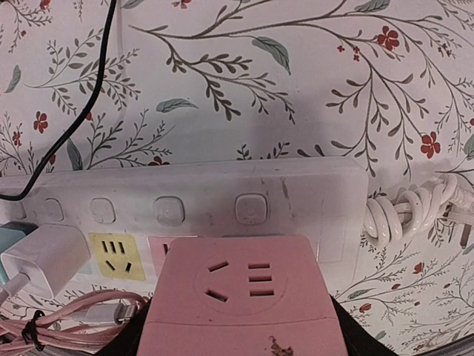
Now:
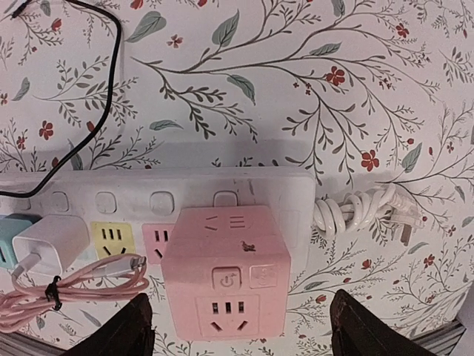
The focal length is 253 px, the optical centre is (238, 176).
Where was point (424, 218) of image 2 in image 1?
out of view
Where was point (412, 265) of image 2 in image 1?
[465, 266]
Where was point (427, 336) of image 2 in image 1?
[468, 339]
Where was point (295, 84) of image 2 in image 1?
[340, 48]
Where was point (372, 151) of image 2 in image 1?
[432, 134]
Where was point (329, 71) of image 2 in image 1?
[381, 32]
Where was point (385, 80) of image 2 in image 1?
[444, 46]
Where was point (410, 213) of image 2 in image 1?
[472, 211]
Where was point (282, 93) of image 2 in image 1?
[324, 59]
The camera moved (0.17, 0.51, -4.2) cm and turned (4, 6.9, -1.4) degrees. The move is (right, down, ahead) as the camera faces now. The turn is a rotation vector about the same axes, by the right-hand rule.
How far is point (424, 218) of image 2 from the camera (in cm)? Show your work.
Match in image 1: out of view, so can't triangulate
Depth ≈ 21.3 cm
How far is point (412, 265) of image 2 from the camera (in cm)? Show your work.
Match in image 1: (465, 266)
Lens distortion: too large to triangulate
Depth ≈ 22.6 cm
